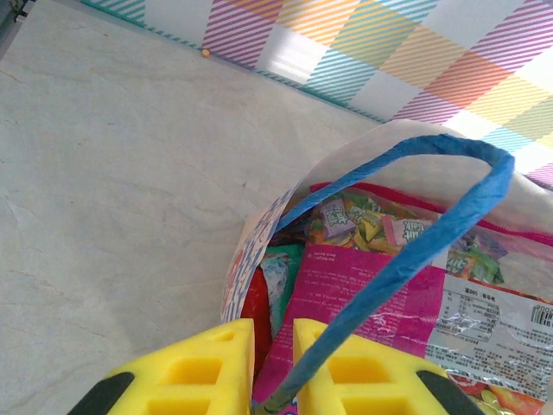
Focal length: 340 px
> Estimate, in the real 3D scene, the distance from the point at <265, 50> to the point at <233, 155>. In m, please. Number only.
0.181
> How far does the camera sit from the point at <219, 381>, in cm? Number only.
6.1
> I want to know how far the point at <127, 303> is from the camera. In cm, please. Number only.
35.8
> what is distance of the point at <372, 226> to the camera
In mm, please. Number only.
267
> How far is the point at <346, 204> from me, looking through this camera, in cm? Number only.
28.0
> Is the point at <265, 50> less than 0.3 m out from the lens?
No.
